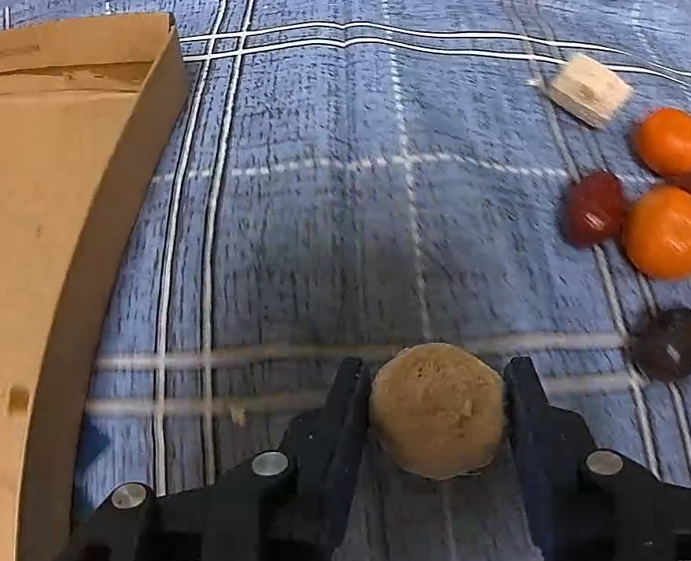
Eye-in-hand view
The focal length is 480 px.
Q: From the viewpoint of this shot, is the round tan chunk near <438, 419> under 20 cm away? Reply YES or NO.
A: YES
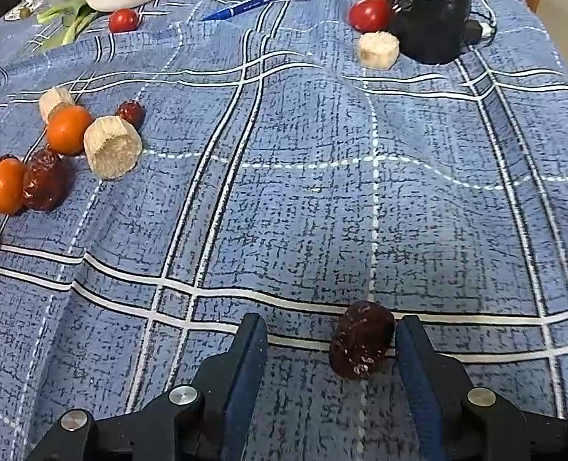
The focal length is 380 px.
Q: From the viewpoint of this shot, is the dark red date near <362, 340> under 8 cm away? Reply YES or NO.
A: NO
